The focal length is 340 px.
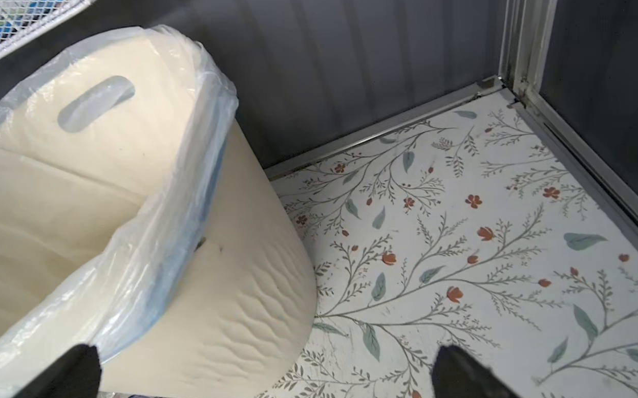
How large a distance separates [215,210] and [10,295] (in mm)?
211

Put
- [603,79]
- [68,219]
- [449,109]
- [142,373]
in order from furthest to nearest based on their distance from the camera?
[449,109] → [603,79] → [68,219] → [142,373]

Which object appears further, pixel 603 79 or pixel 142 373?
pixel 603 79

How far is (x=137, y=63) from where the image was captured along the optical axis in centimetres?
29.9

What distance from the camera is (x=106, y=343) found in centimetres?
16.7

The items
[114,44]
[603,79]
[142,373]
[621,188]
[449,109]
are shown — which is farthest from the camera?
[449,109]

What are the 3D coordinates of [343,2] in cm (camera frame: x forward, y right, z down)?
(39.8, 2.7, -21.9)

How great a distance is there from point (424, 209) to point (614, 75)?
223 mm

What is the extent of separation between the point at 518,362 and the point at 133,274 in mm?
345

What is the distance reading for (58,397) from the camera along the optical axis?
0.070 metres

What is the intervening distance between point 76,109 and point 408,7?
39.7cm

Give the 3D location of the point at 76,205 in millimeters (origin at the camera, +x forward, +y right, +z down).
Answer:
(348, -269, 7)

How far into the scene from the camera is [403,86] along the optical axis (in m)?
0.522

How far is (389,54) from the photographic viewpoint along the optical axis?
18.56 inches

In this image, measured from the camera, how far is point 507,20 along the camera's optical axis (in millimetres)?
470

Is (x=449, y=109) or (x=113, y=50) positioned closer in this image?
(x=113, y=50)

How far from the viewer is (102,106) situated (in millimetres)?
328

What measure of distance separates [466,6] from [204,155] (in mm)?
414

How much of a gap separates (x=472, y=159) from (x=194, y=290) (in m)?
0.384

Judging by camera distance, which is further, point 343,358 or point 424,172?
point 424,172

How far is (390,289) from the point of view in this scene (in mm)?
415

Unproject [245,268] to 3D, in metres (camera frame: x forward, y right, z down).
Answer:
(0.251, -0.056, 0.047)

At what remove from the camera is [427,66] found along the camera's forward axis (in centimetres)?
50.4
